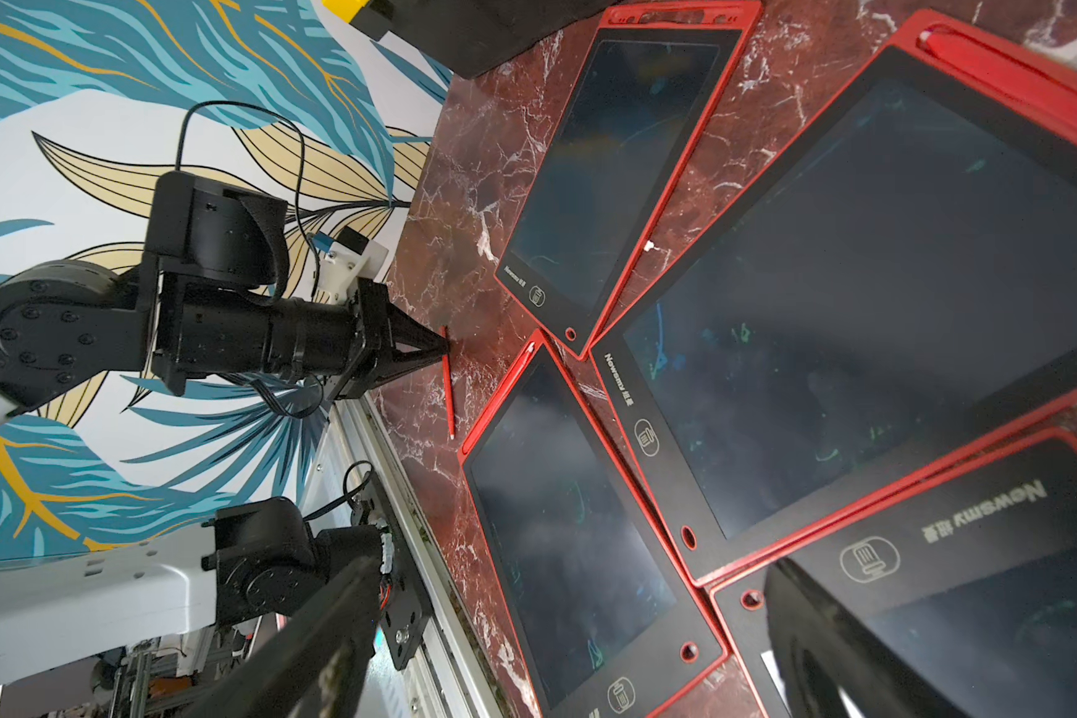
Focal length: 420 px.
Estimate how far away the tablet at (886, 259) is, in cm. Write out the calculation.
True size ≈ 14.7 cm
Endpoints: (815, 117), (980, 446)
Size in pixels = sqrt((980 - 815)^2 + (446 - 117)^2) = 368 px
Distance = focal length * true size / size in pixels = 420 * 14.7 / 368 = 16.8 cm
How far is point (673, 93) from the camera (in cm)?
26.6
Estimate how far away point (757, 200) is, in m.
0.216
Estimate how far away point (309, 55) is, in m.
0.494
